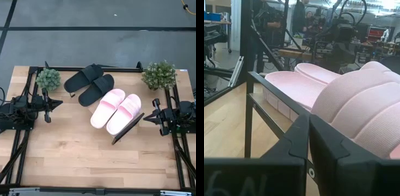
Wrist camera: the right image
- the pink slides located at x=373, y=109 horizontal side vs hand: right
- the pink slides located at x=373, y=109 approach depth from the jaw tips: 26 mm
